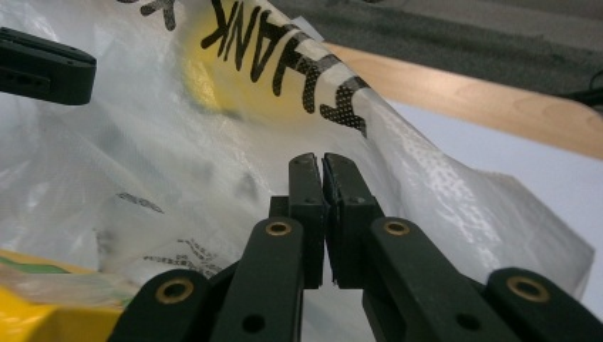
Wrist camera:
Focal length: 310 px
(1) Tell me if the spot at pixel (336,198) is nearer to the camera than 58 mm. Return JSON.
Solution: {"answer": false}
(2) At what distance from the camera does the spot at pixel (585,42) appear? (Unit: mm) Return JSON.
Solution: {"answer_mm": 1144}
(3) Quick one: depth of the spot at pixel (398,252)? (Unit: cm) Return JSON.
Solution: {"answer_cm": 6.3}
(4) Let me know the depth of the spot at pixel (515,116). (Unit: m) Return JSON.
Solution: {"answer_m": 0.229}
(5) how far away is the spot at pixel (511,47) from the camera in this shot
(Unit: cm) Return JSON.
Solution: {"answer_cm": 115.9}
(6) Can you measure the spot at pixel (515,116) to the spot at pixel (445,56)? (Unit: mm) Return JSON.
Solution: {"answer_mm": 1083}
